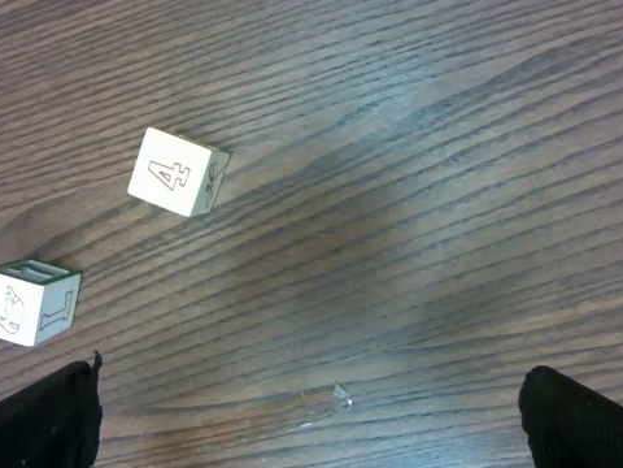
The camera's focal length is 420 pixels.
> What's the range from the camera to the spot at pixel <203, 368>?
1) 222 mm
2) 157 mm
1)
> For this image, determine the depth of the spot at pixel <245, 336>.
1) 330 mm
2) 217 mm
2)
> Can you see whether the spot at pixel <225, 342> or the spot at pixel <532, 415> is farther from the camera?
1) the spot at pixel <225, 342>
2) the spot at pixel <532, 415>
1)
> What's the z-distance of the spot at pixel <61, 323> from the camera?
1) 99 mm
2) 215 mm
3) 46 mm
2)
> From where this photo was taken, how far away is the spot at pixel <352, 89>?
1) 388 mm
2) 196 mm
2)
